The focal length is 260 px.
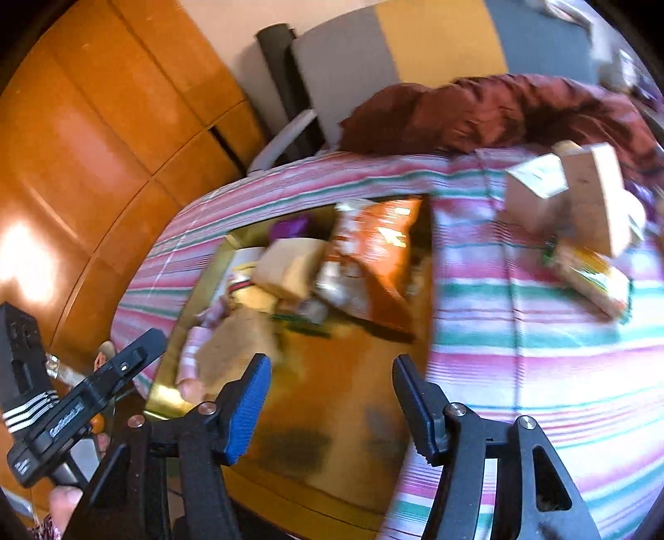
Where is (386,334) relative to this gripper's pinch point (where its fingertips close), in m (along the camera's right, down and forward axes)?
(0.046, 0.001, 0.082)

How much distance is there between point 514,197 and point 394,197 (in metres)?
0.128

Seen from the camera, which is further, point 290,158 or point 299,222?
point 290,158

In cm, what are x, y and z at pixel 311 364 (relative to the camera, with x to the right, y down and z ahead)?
(-1.8, 6.8, 22.7)

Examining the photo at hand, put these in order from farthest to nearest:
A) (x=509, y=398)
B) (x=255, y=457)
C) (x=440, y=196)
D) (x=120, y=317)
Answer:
(x=120, y=317) → (x=440, y=196) → (x=255, y=457) → (x=509, y=398)

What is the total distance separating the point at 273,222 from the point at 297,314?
0.423 feet

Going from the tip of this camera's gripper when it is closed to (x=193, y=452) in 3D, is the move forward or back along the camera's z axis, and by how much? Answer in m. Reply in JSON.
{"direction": "back", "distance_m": 0.077}

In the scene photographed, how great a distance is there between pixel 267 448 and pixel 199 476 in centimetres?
18.0

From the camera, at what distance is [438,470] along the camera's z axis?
0.422 ft

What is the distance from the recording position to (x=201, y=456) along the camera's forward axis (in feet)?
0.171

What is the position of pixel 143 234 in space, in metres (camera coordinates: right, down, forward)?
(-0.714, -0.211, 0.764)

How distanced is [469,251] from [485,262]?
0.066 feet

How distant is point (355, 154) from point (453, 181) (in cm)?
20.1

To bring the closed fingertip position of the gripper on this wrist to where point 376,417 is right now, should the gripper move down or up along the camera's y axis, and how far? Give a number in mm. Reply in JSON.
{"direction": "down", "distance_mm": 61}

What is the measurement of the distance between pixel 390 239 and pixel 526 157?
0.287 meters

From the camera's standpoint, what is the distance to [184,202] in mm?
908

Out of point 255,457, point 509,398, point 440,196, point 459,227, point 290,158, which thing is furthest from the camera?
point 290,158

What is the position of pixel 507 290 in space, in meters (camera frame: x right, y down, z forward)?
(0.148, 0.001, 0.177)

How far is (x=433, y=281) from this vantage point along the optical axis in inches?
8.38

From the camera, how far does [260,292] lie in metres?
0.248

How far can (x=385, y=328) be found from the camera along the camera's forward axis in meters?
0.214

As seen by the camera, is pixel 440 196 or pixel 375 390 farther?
pixel 440 196

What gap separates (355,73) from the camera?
2.167 ft

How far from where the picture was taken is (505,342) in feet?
0.515

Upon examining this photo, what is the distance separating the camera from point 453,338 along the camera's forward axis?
0.585 feet

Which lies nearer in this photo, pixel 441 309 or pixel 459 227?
pixel 441 309

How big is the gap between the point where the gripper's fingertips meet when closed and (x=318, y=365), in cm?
10.0
